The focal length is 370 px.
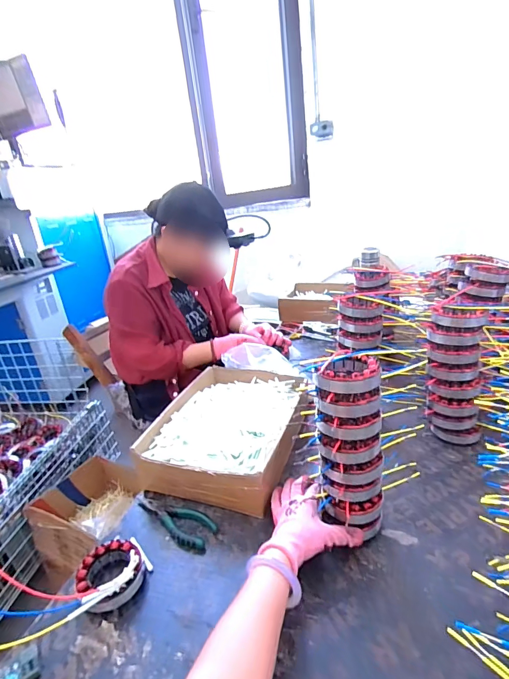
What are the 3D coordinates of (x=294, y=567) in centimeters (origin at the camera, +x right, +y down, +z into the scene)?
(4.7, 27.0, 44.4)

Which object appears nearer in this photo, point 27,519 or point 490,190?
point 27,519

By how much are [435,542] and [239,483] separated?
28.8 centimetres

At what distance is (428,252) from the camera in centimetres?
167.2

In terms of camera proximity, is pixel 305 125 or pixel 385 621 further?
pixel 305 125

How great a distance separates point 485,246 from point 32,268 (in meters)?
1.910

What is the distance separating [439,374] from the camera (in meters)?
0.682

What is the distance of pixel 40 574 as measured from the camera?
1.064 metres

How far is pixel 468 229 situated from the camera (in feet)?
5.086

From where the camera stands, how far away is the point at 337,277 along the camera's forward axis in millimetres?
1489

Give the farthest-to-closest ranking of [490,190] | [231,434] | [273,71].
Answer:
[273,71], [490,190], [231,434]

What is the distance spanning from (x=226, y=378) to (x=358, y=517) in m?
0.442

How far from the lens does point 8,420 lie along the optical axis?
1.424m

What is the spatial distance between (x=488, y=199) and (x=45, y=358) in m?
1.944

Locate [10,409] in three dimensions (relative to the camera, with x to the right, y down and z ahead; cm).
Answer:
(-92.5, 26.6, 141.7)

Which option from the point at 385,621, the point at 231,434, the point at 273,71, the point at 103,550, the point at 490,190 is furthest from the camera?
the point at 273,71

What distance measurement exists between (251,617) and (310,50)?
1.988 metres

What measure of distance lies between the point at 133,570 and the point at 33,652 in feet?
0.420

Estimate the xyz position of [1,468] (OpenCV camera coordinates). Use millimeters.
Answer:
(-768, 393, 1138)

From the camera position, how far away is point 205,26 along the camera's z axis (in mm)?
1406

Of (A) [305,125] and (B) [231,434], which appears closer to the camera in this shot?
(B) [231,434]

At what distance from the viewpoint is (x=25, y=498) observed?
41.03 inches

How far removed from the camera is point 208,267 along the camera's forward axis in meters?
1.176
